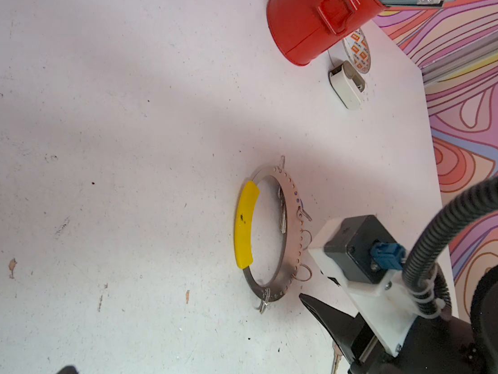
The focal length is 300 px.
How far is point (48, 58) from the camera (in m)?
0.213
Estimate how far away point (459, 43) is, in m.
0.714
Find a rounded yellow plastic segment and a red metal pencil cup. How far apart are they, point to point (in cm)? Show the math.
Rounded yellow plastic segment: at (248, 196), depth ≈ 30.7 cm
Red metal pencil cup: at (323, 2), depth ≈ 33.0 cm
Difference across the image ≈ 21.6 cm
Depth difference = 33.0 - 30.7 = 2.3 cm
Distance = √(difference across the image² + depth difference²) = √(21.6² + 2.3²) = 21.7 cm
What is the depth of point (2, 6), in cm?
20.1
